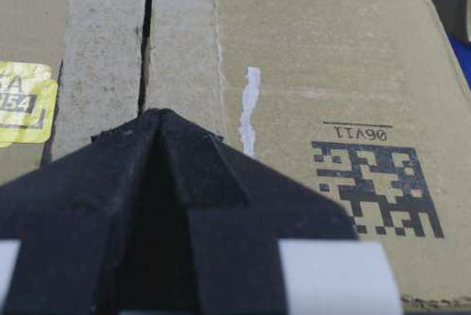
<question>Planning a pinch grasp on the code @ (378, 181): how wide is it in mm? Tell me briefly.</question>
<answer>Width-wise, the code @ (378, 181) comes in at 29mm.</answer>
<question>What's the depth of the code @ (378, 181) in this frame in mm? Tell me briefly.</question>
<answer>The camera is separated from the code @ (378, 181) by 160mm.</answer>
